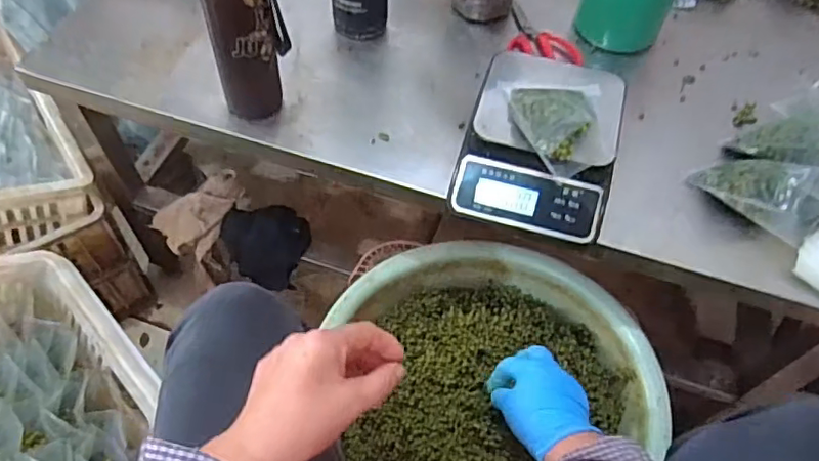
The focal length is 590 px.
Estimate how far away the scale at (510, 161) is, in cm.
61.1
